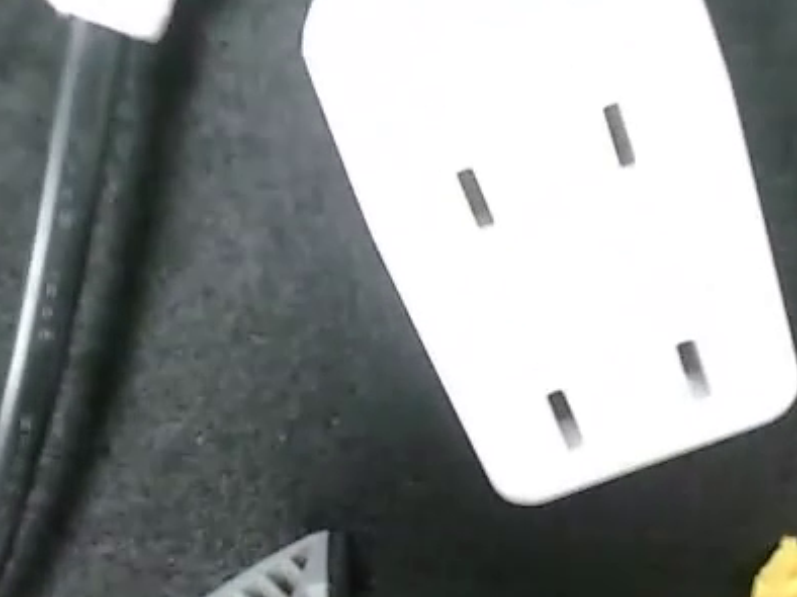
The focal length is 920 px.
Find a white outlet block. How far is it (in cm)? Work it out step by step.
Position in the image: (571, 227)
Opposite edges: (381, 252), (741, 123)
Apparent size = sqrt((741 - 381)**2 + (252 - 123)**2) = 382 px
Real size ~ 3.0 cm
Depth = focal length * real size / apparent size = 920 * 3.0 / 382 = 7.2 cm
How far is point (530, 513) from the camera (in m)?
0.11
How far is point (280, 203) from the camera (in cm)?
9.4
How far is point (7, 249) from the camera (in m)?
0.10
